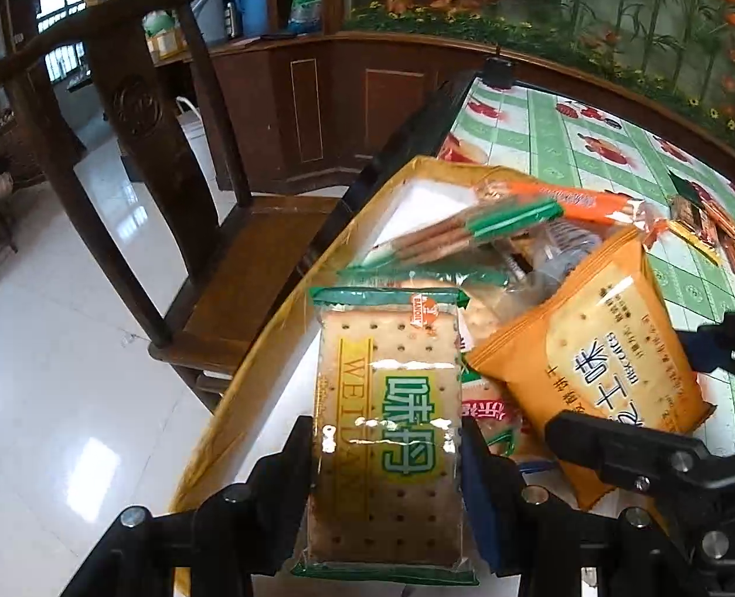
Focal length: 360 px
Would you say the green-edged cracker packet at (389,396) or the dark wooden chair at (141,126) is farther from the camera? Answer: the dark wooden chair
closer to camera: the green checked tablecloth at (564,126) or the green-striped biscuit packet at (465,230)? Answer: the green-striped biscuit packet
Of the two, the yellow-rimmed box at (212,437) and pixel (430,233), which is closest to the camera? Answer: the yellow-rimmed box at (212,437)
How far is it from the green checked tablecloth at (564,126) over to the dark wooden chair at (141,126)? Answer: approximately 618 mm
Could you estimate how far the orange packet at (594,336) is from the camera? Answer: approximately 109 mm
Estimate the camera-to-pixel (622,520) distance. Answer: approximately 53 mm
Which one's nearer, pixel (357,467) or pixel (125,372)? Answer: pixel (357,467)
